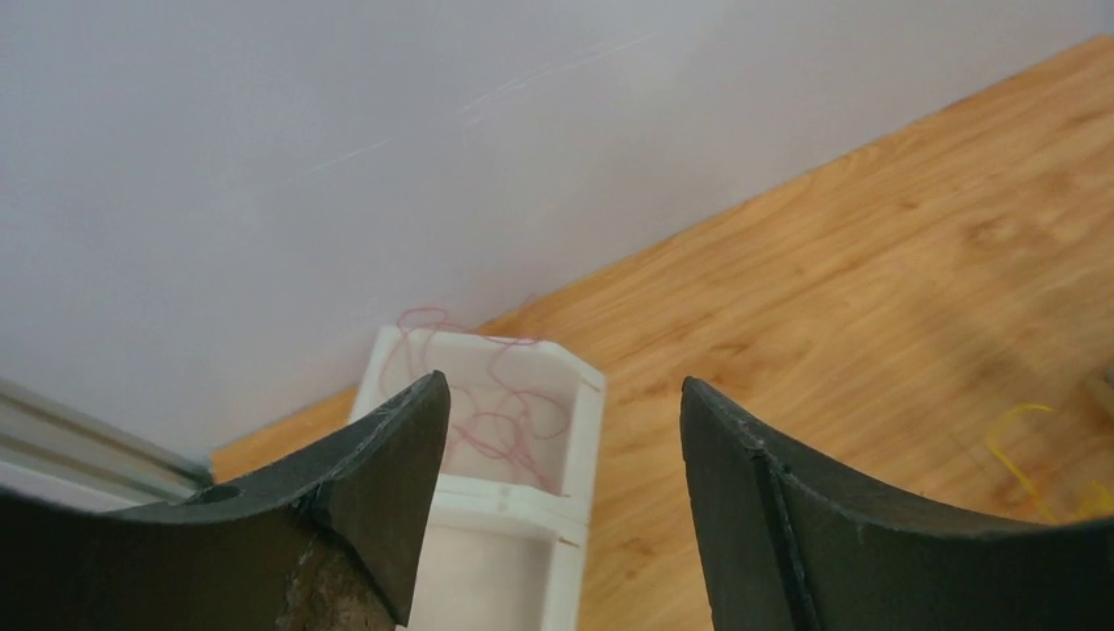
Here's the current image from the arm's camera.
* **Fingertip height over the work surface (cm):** 32.8
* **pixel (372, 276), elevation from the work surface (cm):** 12.6
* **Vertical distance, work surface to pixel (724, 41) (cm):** 20.7
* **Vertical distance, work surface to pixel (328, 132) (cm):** 25.2
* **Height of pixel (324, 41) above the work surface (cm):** 30.0
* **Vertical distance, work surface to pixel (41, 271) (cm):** 23.6
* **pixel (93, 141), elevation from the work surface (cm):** 29.2
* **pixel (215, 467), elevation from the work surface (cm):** 0.0
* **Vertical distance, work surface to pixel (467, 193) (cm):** 16.7
